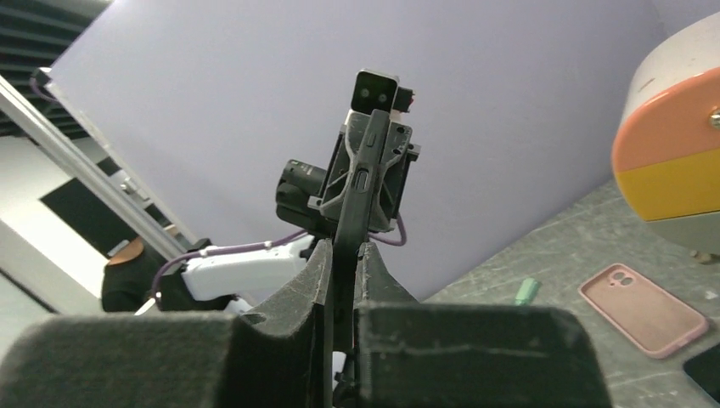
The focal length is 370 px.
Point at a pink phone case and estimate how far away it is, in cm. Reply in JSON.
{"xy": [651, 316], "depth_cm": 46.1}
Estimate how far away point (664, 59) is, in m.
0.434
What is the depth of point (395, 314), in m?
0.034
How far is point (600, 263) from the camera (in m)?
0.585
